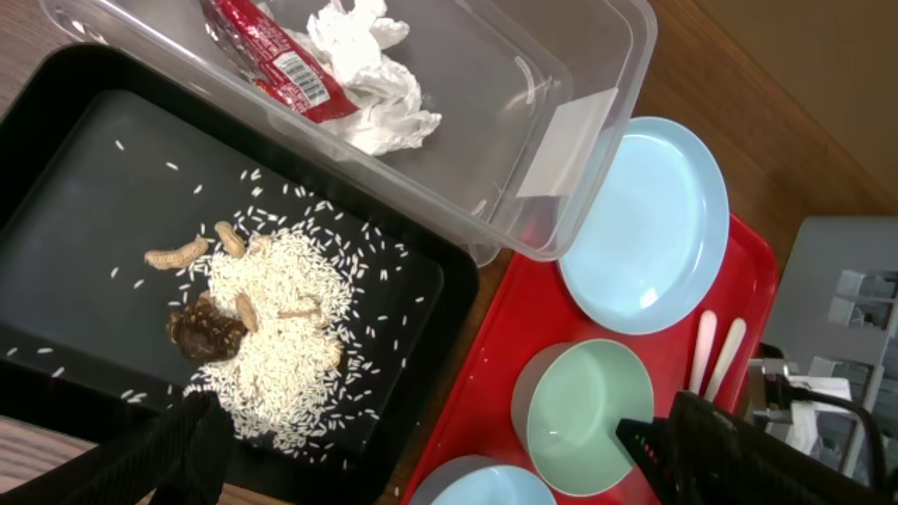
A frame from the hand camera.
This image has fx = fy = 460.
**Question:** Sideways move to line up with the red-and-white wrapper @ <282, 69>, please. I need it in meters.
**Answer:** Just about 0.091 meters left.

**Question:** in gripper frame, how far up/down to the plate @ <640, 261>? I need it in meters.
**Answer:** The gripper should go 0.115 meters down.

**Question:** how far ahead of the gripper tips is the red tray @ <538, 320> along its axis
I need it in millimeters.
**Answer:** 244 millimeters ahead.

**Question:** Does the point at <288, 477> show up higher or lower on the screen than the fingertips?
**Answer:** In the photo, the point at <288, 477> appears lower than the fingertips.

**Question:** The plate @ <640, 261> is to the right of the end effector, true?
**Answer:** Yes

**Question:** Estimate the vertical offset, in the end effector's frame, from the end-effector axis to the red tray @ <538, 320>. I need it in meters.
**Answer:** It's 0.143 meters down.

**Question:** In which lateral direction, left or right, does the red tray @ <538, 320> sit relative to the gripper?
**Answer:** Hmm, right.

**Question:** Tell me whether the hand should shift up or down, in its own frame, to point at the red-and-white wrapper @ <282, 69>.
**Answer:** It's up in the gripper's frame.

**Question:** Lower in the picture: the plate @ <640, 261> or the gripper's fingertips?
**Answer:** The gripper's fingertips are lower in the picture.

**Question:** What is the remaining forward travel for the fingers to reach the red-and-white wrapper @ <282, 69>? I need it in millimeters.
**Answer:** 195 millimeters forward.

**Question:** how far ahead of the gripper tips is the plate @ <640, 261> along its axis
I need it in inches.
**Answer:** 11.7 inches along the approach axis.

